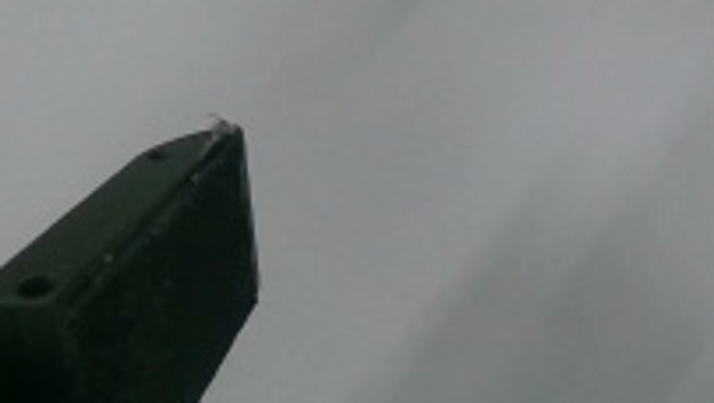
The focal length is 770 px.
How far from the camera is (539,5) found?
0.532ft

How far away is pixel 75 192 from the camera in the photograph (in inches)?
7.27

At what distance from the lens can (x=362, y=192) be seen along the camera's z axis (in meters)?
0.162

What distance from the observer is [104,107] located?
191mm

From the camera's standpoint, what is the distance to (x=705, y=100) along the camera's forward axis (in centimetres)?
14.3

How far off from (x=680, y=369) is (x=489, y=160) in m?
0.054

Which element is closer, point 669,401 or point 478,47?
point 669,401

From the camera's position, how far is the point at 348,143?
166mm

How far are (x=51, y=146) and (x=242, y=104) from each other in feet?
0.154

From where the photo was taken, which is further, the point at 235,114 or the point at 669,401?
the point at 235,114

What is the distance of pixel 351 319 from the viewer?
0.153 m

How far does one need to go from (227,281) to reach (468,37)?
9.2 cm

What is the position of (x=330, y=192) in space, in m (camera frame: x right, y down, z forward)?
(-0.005, -0.002, 0.164)

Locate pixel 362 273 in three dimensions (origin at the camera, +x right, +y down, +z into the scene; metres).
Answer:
(0.002, 0.014, 0.156)

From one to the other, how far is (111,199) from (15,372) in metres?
0.019

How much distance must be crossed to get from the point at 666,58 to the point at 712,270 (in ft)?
0.147

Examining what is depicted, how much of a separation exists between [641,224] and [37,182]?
13.4 cm

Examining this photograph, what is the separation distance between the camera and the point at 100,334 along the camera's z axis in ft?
0.236

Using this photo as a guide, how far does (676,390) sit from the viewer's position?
5.09 inches

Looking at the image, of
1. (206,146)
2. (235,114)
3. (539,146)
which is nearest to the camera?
(206,146)

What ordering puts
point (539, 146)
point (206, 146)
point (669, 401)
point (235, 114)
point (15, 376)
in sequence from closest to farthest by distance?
point (15, 376) < point (206, 146) < point (669, 401) < point (539, 146) < point (235, 114)

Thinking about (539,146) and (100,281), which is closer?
(100,281)

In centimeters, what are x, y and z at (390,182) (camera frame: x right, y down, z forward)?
(0.7, -0.4, 16.0)
